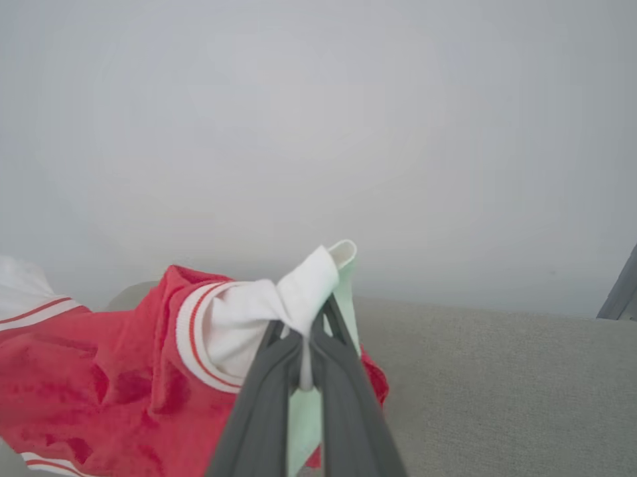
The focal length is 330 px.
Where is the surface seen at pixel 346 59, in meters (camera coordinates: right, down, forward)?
(0.036, -0.237, 0.455)

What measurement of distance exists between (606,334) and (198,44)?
67.6 centimetres

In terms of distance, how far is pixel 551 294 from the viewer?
1.915 feet

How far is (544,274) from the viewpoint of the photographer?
22.19 inches

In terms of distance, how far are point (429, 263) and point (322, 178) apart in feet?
0.838

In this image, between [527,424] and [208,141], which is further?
[208,141]

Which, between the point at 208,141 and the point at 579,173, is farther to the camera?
the point at 208,141

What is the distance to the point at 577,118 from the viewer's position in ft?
1.358

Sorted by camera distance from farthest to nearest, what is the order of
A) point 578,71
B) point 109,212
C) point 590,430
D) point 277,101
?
point 109,212
point 277,101
point 578,71
point 590,430

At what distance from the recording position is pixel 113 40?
491mm

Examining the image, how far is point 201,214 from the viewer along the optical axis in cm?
63.8

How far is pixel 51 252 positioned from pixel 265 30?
60.5cm

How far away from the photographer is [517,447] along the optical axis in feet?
1.062

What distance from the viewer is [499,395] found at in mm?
369

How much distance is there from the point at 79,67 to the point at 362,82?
45.3 cm

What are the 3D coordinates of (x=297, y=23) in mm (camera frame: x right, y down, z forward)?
(-28, -281, 445)

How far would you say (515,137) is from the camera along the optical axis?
0.450 meters

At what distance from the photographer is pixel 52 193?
60.1 cm

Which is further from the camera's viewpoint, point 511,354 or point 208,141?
point 208,141

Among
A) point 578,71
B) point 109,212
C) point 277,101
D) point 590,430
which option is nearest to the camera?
point 590,430

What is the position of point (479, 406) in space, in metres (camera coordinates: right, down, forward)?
(0.183, 0.191, 0.364)

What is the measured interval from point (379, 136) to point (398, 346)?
308mm

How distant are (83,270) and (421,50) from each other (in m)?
0.736
